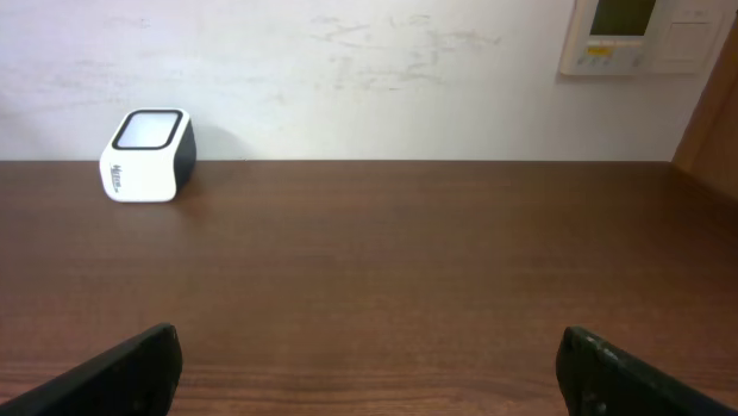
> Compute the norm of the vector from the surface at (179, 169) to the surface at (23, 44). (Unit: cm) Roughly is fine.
29 centimetres
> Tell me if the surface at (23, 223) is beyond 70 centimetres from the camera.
no
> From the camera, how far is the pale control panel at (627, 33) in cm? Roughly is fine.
57 centimetres
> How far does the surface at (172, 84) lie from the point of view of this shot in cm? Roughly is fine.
56 centimetres
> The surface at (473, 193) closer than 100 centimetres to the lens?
yes
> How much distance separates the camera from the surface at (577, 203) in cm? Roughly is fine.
53 centimetres
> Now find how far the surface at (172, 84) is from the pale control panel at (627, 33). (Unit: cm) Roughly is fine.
68 centimetres
